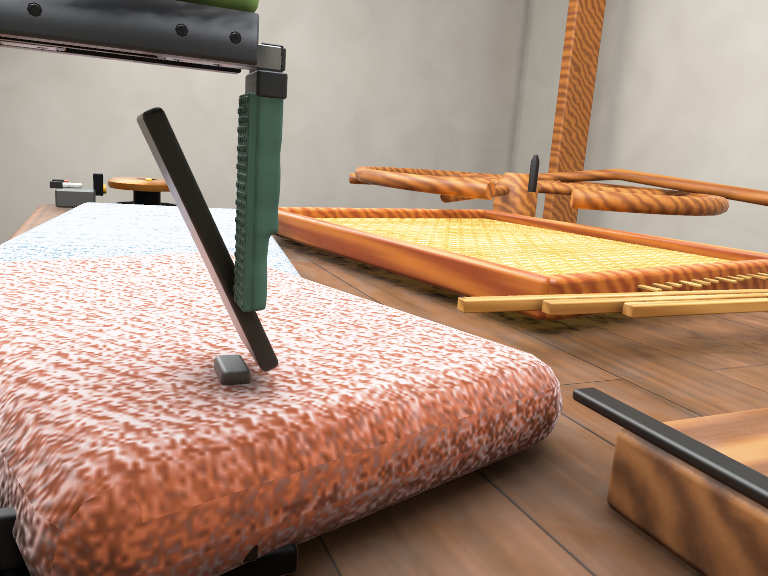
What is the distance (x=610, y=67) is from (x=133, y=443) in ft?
10.884

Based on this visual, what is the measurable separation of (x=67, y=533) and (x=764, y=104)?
2785 millimetres

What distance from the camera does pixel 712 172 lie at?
102.82 inches

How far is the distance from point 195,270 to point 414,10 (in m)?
3.206

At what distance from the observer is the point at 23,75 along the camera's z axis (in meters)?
2.804

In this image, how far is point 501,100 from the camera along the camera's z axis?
3.781 metres

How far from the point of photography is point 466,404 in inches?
14.53

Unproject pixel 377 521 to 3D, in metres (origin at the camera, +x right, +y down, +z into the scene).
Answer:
(-0.004, 0.128, 0.347)

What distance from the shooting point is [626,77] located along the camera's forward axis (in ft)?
9.944

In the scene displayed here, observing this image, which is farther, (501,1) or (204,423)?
(501,1)

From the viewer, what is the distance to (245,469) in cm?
27.5

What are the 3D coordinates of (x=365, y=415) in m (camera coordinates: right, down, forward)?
(-0.010, 0.066, 0.326)

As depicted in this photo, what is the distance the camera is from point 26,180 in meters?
2.896

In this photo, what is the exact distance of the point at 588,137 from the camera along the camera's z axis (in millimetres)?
3276

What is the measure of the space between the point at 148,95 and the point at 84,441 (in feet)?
10.129

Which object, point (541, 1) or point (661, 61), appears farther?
point (541, 1)

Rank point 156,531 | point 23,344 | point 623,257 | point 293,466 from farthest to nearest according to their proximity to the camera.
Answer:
point 623,257 → point 23,344 → point 293,466 → point 156,531

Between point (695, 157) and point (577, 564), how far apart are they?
275.1 cm

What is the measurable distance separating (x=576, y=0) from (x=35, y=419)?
123.44 inches

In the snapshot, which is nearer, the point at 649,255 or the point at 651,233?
the point at 649,255

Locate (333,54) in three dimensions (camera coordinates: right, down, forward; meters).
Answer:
(-0.266, -1.228, 3.326)

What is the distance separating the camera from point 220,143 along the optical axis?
319.7cm

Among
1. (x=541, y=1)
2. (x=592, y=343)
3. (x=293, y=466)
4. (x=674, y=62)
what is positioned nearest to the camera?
(x=293, y=466)
